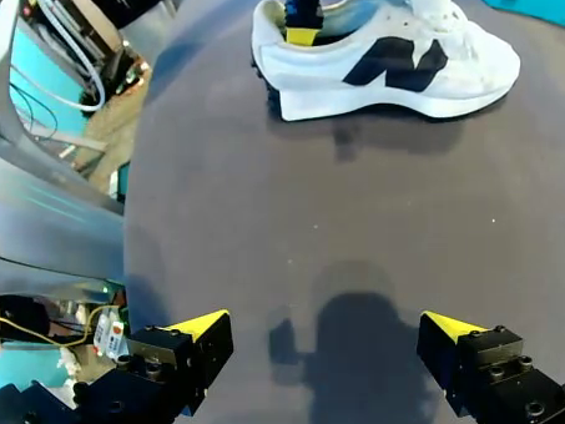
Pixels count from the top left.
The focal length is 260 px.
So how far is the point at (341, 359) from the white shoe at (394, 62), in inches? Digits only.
10.2

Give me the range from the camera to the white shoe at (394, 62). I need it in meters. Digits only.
0.185

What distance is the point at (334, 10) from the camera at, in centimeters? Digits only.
20.5

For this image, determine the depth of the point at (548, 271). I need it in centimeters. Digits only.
14.9

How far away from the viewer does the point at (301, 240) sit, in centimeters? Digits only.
22.8

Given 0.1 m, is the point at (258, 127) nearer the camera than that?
Nope.

